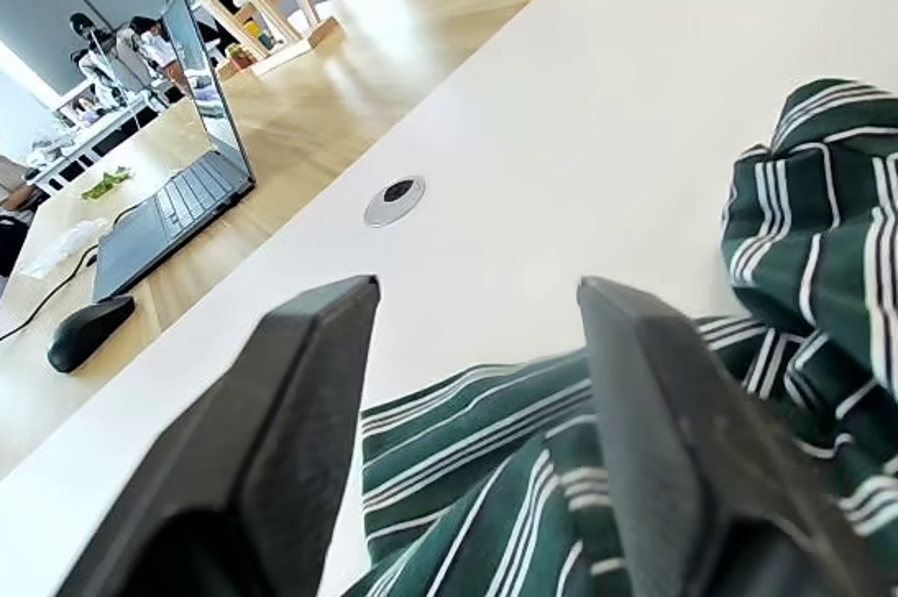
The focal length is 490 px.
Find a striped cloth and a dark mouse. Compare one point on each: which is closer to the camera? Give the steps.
Striped cloth: at (458, 487), depth ~ 19.3 cm
Dark mouse: at (86, 328), depth ~ 50.2 cm
Depths: 19.3 < 50.2
Closer: striped cloth
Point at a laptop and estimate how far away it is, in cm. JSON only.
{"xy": [199, 192], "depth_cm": 67.2}
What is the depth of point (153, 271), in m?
0.585
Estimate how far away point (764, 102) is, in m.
0.259
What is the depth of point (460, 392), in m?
0.223
